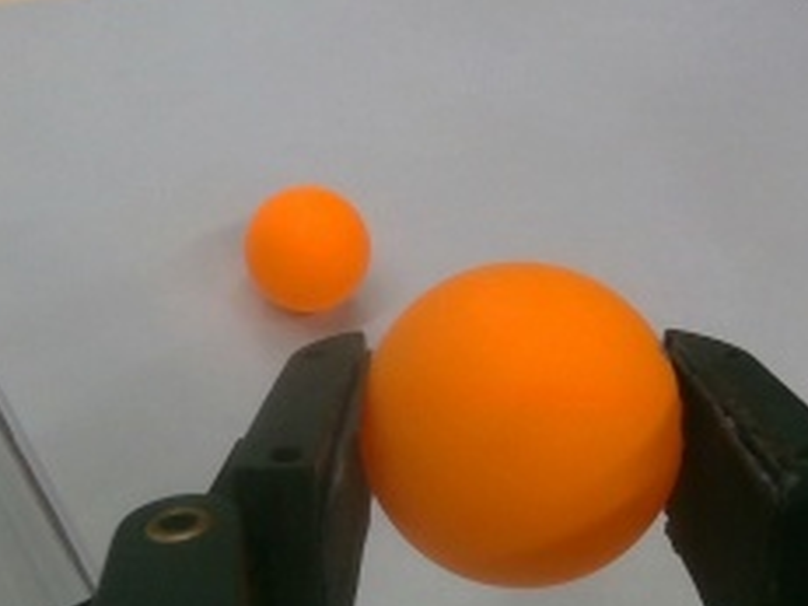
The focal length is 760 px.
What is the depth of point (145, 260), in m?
0.249
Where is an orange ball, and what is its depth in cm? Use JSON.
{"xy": [519, 436], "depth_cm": 7.1}
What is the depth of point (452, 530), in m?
0.076
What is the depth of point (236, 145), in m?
0.292
